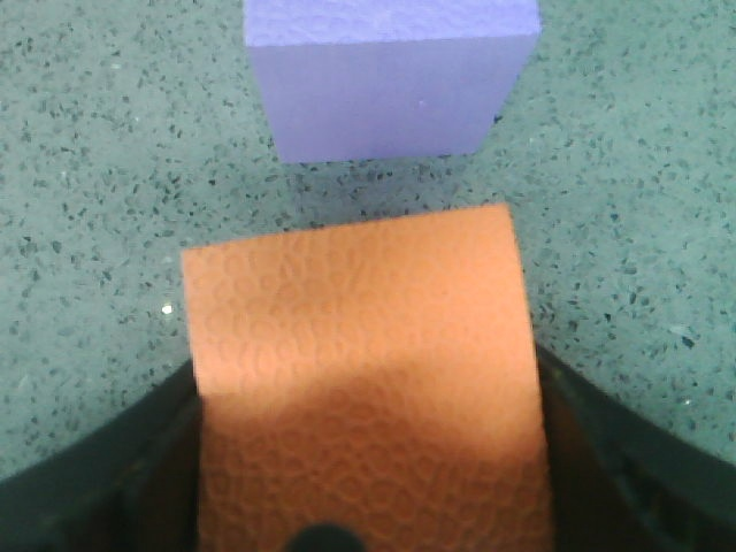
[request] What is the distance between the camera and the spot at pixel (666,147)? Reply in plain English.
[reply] Close to 0.175 metres.
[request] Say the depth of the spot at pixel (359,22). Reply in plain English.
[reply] Maybe 0.115 metres.
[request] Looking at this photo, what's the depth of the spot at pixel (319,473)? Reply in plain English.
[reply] The spot at pixel (319,473) sits about 0.092 metres away.
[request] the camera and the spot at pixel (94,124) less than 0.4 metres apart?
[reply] yes
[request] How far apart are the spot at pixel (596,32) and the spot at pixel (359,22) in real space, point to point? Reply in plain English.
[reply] Straight line: 0.106 metres.
